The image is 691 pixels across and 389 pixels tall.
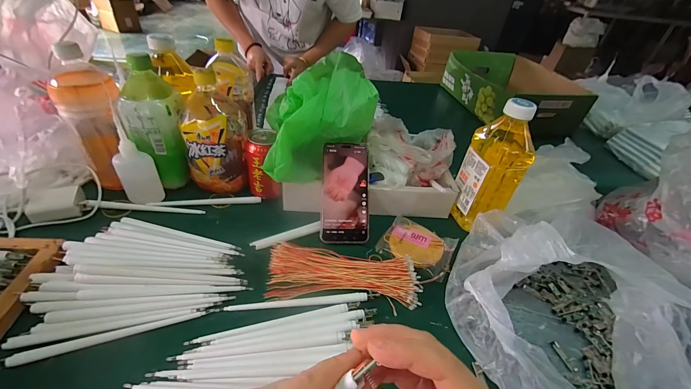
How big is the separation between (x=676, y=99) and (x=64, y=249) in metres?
1.485

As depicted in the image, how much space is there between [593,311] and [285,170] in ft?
1.597

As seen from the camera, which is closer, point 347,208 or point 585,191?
point 347,208

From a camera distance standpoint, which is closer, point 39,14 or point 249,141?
point 249,141

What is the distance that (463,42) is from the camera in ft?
7.553

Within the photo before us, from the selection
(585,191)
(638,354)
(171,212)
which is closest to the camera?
(638,354)

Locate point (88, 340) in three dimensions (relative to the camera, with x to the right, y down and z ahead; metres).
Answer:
(-0.286, 0.163, 0.333)

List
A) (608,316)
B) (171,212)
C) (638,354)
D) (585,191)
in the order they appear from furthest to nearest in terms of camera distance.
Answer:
(585,191) → (171,212) → (608,316) → (638,354)

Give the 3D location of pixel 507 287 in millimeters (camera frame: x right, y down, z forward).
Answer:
(212, 121, 392)

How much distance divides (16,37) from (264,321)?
0.725 meters

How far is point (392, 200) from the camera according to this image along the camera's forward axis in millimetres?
523

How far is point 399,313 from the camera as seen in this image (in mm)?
398

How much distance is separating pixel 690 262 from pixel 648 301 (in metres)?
0.118

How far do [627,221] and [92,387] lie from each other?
75.5 cm

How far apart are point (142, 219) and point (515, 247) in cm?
55.8

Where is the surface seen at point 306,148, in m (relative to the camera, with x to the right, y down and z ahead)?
(-0.063, -0.075, 0.492)

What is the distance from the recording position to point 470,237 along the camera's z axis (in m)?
0.500

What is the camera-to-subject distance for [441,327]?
39.1cm

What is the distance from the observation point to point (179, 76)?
0.541 metres

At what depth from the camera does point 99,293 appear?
0.357 meters

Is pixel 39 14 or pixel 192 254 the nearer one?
pixel 192 254

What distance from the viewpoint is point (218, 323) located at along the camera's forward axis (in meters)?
0.364

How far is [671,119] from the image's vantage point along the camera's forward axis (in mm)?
873
